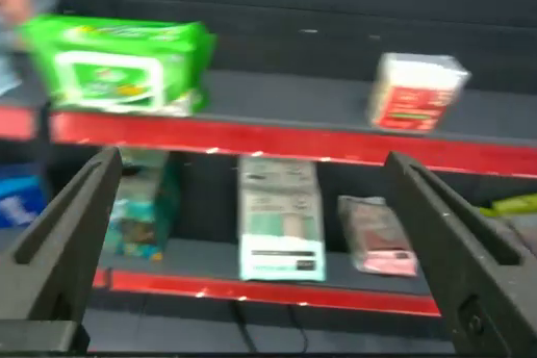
Operator: width of the green soft pack located at 118,64 (inches)?
Robot: Around 4.4 inches.
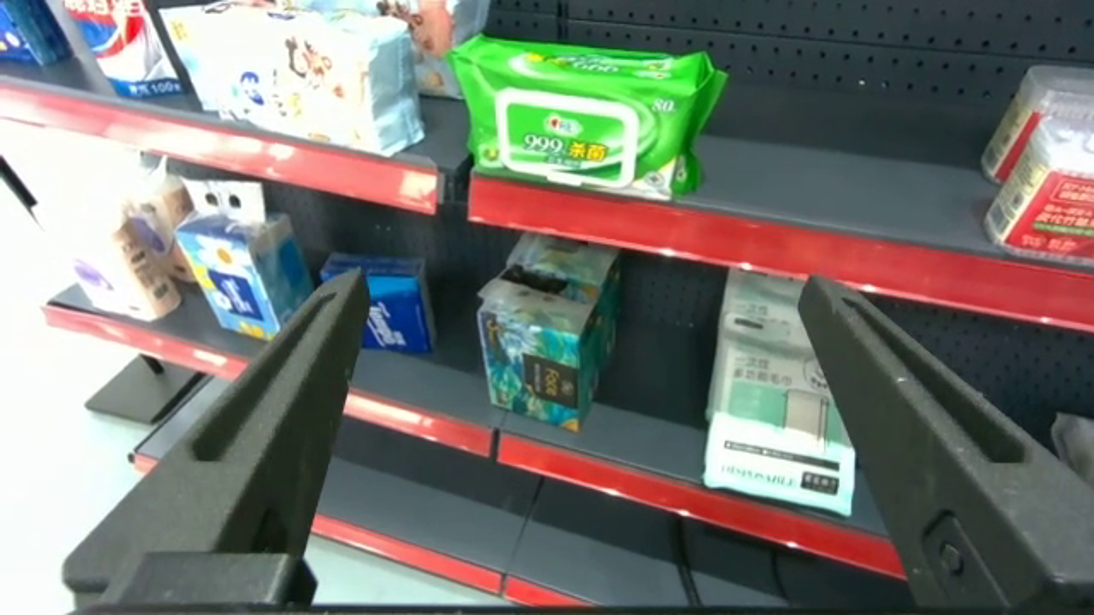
Operator: width of the green wipes pack located at 588,117 (inches)?
Robot: Around 4.3 inches.
